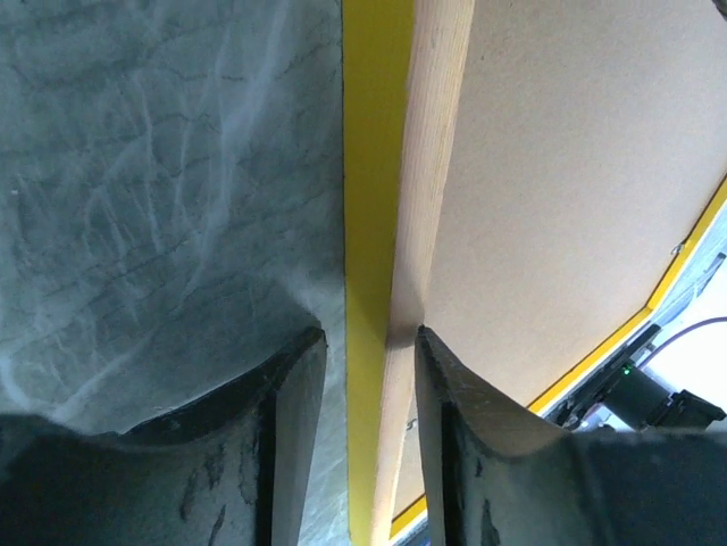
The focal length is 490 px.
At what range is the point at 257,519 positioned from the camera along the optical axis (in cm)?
8.3

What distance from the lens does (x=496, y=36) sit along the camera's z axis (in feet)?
0.397

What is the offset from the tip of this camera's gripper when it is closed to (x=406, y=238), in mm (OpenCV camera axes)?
(11, -27, -23)

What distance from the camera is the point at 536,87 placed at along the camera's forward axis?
0.476ft

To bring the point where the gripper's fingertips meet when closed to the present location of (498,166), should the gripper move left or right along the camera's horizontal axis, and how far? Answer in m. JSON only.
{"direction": "right", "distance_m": 0.043}

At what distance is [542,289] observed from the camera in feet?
0.816

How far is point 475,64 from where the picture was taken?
12.2 cm

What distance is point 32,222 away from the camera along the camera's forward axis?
0.081m

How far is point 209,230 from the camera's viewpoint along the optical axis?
0.342 ft

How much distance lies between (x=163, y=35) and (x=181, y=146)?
19mm

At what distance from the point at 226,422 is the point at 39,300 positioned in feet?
0.142

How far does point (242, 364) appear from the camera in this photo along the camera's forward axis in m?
0.137

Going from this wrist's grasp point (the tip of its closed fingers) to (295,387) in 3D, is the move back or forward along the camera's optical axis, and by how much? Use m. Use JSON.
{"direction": "back", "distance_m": 0.036}

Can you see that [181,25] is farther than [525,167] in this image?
No

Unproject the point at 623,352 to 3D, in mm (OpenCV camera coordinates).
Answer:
(324, 99, 595)

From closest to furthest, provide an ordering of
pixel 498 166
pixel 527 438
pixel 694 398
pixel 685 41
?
pixel 527 438 → pixel 498 166 → pixel 685 41 → pixel 694 398

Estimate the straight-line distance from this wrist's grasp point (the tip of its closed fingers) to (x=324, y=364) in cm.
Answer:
1.7

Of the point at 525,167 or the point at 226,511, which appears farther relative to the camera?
the point at 525,167

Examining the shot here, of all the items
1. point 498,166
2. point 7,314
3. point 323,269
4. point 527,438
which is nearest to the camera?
point 527,438

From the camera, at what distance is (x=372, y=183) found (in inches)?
4.59

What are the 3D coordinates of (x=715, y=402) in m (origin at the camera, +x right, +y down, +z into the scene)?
(0.602, 0.221, 0.804)

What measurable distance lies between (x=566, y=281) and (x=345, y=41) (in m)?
0.212

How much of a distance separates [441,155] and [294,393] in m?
0.066

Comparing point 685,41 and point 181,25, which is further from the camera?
point 685,41

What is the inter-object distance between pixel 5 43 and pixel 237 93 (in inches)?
1.35

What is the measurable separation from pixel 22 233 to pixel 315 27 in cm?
6.2

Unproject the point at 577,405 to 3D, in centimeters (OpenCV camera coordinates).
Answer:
(24.9, 15.4, 55.7)
